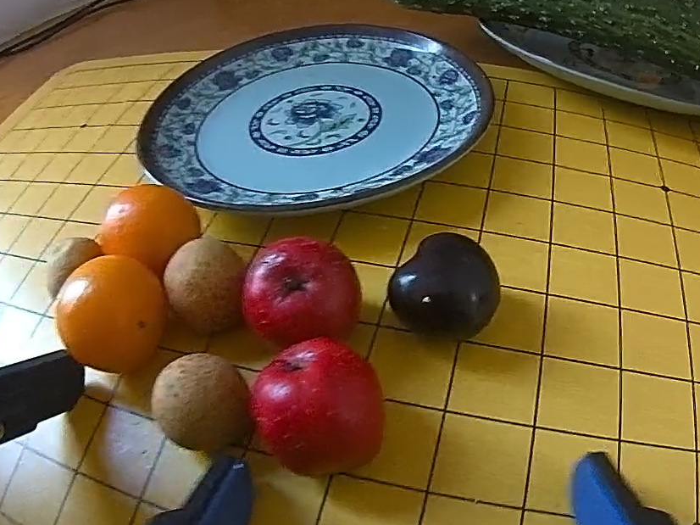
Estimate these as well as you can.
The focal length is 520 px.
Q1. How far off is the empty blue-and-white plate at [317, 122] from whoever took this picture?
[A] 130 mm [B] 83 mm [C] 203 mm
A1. C

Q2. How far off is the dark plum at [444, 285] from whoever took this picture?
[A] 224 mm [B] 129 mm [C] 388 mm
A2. B

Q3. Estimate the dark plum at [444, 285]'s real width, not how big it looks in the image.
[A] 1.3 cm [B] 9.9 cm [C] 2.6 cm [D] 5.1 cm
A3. C

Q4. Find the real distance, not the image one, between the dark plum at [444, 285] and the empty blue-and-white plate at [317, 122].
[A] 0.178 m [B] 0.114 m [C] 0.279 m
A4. B

